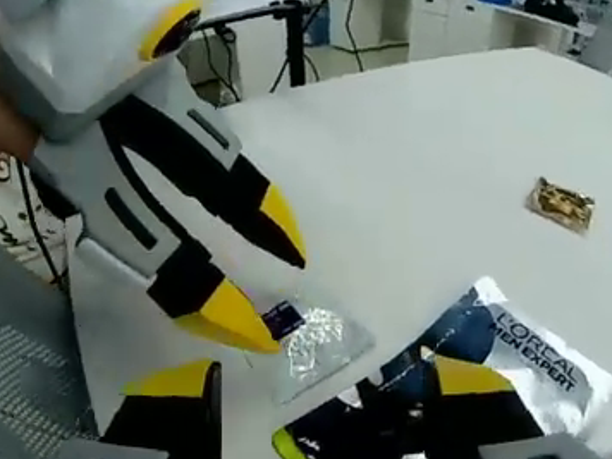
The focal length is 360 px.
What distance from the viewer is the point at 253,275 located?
0.240m

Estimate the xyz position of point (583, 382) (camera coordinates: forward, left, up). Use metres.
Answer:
(0.147, -0.153, -0.090)

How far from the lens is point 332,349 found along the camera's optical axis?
19.3cm

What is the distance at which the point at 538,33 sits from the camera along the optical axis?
6.422 feet

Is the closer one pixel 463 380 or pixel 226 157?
pixel 463 380

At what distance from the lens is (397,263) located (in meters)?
0.239

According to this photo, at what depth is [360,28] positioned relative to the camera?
10.762 feet

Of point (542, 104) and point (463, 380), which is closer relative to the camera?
point (463, 380)

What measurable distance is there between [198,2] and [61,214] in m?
0.095

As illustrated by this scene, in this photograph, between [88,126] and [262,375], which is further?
[262,375]

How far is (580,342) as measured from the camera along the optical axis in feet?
0.556

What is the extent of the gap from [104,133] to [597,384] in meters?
0.272

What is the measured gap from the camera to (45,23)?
72 millimetres

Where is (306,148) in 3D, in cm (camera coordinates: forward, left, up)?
(37.0, -0.1, 8.3)

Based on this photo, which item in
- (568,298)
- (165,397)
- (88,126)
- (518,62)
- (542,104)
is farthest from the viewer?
(518,62)

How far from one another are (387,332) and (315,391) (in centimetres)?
5.4

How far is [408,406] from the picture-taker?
0.159 meters

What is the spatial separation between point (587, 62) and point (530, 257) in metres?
1.959

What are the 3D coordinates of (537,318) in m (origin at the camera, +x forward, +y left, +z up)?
(0.190, -0.143, -0.059)

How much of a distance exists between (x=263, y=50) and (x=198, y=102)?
2.013 metres

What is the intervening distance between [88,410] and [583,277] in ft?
1.109

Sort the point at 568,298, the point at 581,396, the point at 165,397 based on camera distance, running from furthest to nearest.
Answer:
the point at 568,298
the point at 581,396
the point at 165,397

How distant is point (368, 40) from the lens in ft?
11.114
